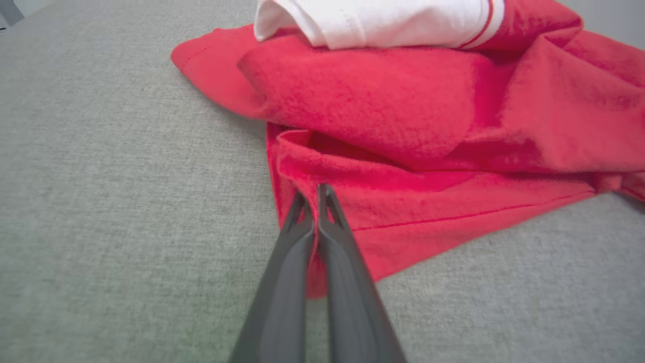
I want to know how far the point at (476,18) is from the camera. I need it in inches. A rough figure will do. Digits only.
5
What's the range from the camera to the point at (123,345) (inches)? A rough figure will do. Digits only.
3
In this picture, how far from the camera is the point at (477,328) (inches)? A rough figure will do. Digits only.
4
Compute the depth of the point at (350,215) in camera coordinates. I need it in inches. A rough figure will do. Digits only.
4
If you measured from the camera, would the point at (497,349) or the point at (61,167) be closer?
point at (497,349)
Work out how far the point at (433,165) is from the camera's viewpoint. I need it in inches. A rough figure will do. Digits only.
5
